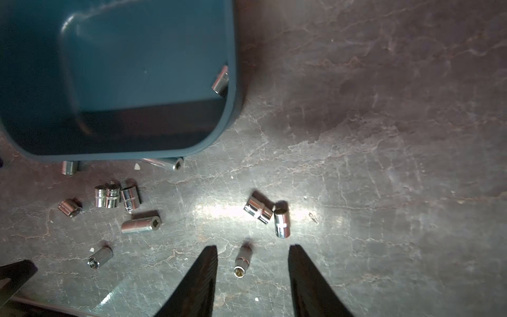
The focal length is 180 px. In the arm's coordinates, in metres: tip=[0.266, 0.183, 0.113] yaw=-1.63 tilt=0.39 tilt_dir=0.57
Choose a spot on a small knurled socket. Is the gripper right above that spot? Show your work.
Small knurled socket: pixel (256, 208)
Going straight down, the gripper lands at: (273, 190)
Gap right in the picture ≈ -0.016 m
Gap up in the picture ≈ -0.015 m
Picture right, in the arm's axes = (cos(yaw), sin(yaw)) = (cos(-1.63), sin(-1.63)) = (-0.059, -0.998)
Picture up, in the arm's axes = (-sin(yaw), cos(yaw)) = (0.998, -0.059)
Move = gap right × picture right + gap up × picture up = -0.016 × (-0.059, -0.998) + (-0.015) × (0.998, -0.059) = (-0.014, 0.017) m
Target = tip + move = (0.266, 0.183) + (-0.014, 0.017) = (0.252, 0.200) m
Distance to move = √((-0.014)² + 0.017²) = 0.022 m
Lined up (within 0.02 m)? 0.022 ≥ 0.02, so no
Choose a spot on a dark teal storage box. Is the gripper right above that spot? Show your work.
Dark teal storage box: pixel (111, 68)
Going straight down, the gripper lands at: (273, 190)
Gap right in the picture ≈ -0.192 m
Gap up in the picture ≈ 0.125 m
Picture right, in the arm's axes = (cos(yaw), sin(yaw)) = (cos(-1.63), sin(-1.63)) = (-0.059, -0.998)
Picture up, in the arm's axes = (-sin(yaw), cos(yaw)) = (0.998, -0.059)
Move = gap right × picture right + gap up × picture up = -0.192 × (-0.059, -0.998) + 0.125 × (0.998, -0.059) = (0.136, 0.184) m
Target = tip + move = (0.266, 0.183) + (0.136, 0.184) = (0.402, 0.367) m
Distance to move = √(0.136² + 0.184²) = 0.229 m
Lined up (within 0.02 m)? 0.229 ≥ 0.02, so no
